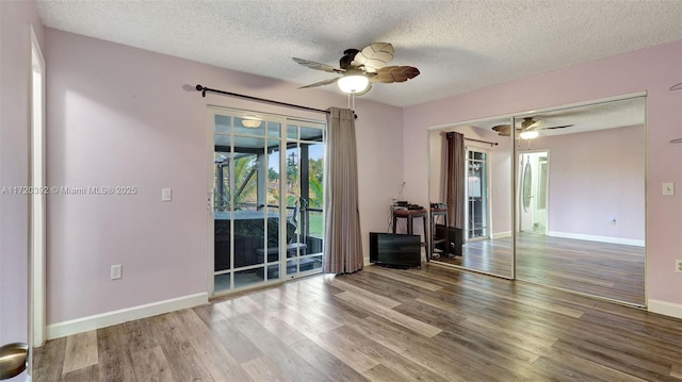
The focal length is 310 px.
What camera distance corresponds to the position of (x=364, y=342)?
2.41 m

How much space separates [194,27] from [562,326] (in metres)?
3.97

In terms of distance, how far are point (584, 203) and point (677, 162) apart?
114 cm

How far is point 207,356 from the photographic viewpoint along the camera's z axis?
7.34ft

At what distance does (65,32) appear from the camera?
258 centimetres

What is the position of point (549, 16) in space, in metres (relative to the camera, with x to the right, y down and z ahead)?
(1.61, -1.35, 2.41)

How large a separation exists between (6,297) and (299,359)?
5.47 feet

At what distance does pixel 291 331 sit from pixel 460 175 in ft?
11.1

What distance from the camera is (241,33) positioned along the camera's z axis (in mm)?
2668

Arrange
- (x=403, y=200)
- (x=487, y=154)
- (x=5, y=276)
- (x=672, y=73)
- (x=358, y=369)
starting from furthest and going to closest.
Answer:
(x=403, y=200) → (x=487, y=154) → (x=672, y=73) → (x=358, y=369) → (x=5, y=276)

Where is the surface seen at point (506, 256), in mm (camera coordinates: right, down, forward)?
(2193, 874, 4121)

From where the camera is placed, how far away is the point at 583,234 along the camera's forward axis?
3934 millimetres

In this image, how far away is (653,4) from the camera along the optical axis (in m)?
2.25

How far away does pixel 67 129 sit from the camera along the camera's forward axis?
2592 millimetres

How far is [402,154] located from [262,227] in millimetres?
2691

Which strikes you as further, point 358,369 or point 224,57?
point 224,57

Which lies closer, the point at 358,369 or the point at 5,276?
the point at 5,276

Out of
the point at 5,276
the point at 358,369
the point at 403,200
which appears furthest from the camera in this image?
the point at 403,200

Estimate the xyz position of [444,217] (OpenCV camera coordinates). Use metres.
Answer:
(1.64, 0.42, 4.91)

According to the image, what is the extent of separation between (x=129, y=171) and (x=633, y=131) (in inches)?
197

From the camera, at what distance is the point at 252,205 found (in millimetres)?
3689

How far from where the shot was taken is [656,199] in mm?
2959
